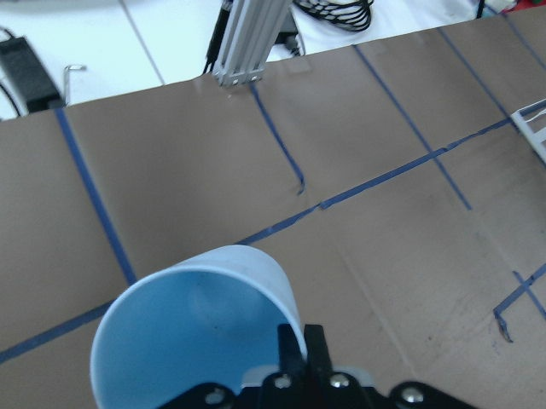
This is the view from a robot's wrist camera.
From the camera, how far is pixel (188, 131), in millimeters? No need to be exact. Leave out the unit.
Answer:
519
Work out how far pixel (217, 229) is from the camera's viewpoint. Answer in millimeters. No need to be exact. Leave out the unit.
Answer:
472
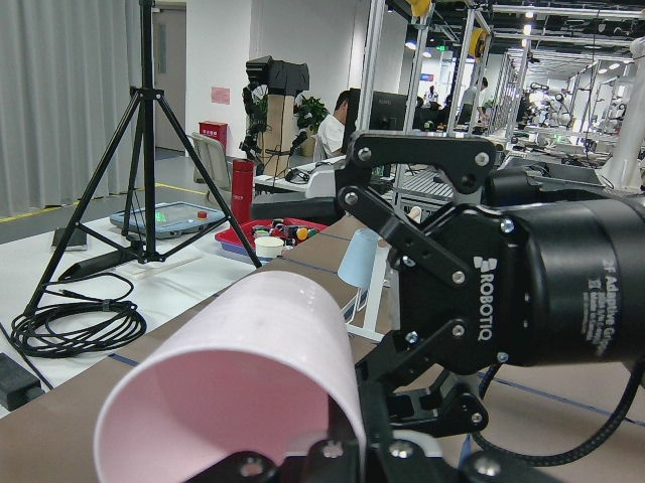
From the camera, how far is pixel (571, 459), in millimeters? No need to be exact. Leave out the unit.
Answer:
221
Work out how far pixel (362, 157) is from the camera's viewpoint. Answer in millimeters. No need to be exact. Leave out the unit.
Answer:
186
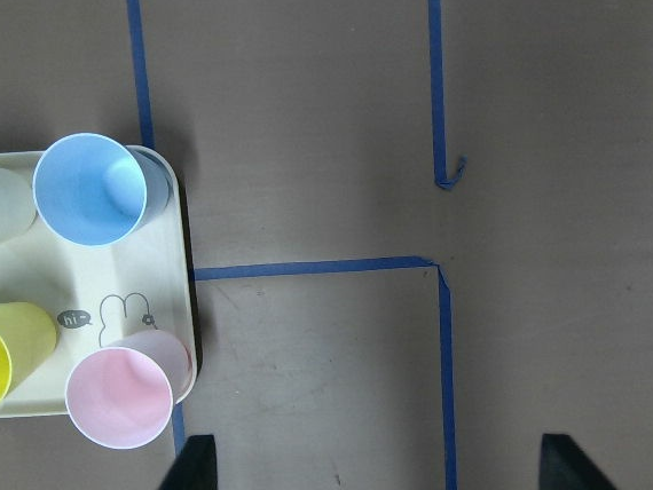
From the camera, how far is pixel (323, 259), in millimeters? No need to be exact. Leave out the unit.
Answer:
453
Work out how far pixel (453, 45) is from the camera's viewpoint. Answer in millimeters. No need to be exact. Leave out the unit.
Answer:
429
